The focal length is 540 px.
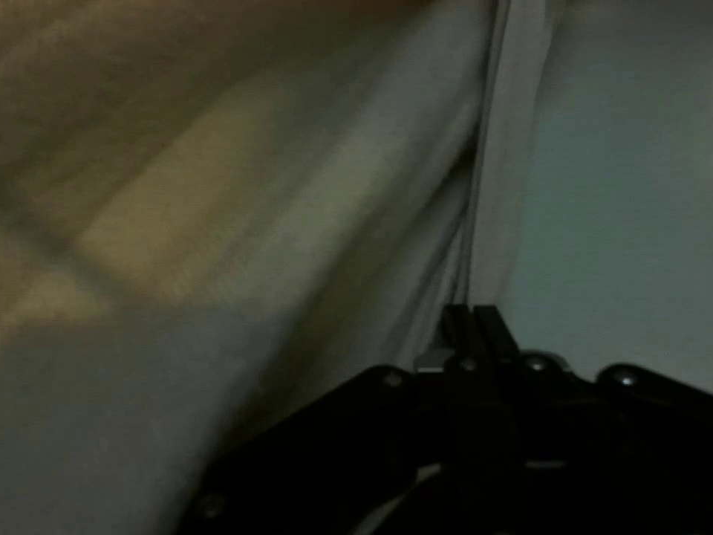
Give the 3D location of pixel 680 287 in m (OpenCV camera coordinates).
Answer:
(0.147, 0.009, 0.243)

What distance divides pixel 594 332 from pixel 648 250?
6.2 cm

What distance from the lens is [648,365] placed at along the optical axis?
0.712 ft

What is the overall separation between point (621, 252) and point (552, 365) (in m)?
0.16

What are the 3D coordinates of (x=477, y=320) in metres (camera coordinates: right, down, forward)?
(0.035, 0.015, 0.154)

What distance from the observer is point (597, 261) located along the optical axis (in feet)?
0.85

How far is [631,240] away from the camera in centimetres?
26.7

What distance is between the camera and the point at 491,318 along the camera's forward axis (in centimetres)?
15.4

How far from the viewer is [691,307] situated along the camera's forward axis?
23.4cm

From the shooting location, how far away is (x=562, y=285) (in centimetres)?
25.0

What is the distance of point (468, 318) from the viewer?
0.510 feet

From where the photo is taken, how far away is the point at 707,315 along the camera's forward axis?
0.23 metres

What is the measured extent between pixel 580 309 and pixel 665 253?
0.194ft
